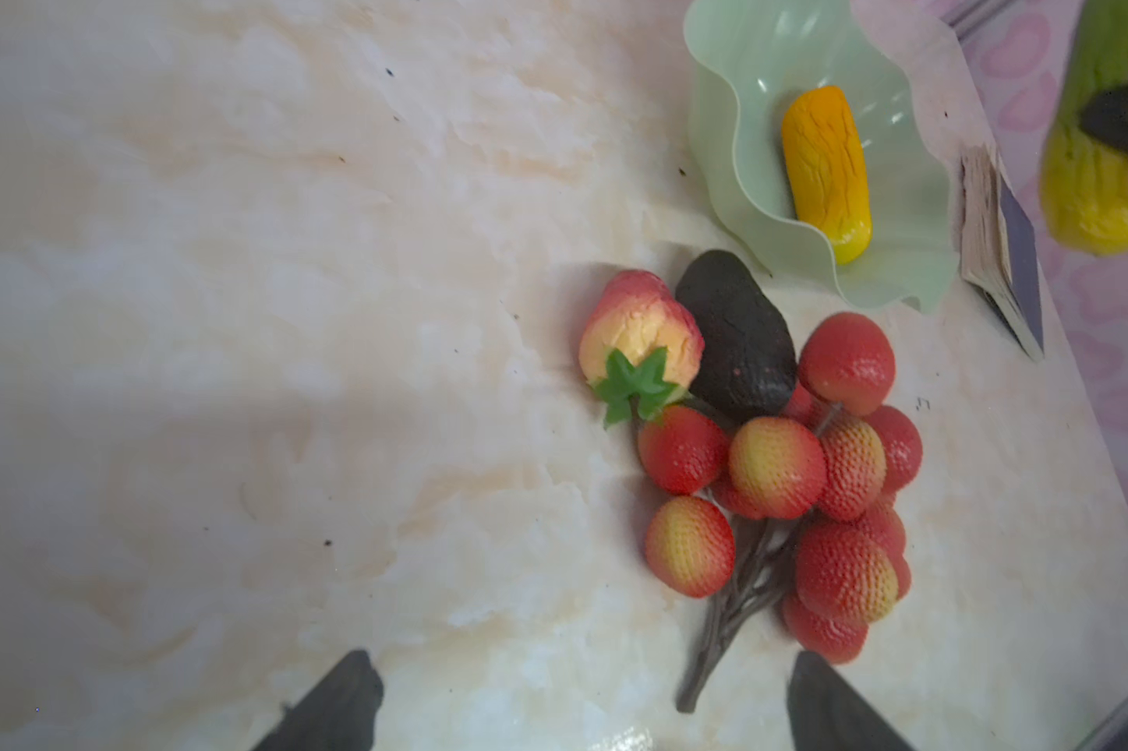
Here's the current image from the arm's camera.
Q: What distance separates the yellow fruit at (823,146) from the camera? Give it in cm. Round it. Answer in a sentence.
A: The yellow fruit at (823,146) is at a depth of 33 centimetres.
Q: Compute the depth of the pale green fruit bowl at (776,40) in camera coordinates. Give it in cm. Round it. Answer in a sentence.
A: As far as I can tell, the pale green fruit bowl at (776,40) is 35 centimetres from the camera.
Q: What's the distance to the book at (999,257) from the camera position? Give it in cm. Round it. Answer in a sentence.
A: Looking through the camera, the book at (999,257) is about 48 centimetres away.
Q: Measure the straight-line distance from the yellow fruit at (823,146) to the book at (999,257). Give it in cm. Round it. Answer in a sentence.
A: The segment joining the yellow fruit at (823,146) and the book at (999,257) has a length of 27 centimetres.
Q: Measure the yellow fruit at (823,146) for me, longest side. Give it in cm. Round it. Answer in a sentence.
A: Physically, the yellow fruit at (823,146) is about 11 centimetres in length.
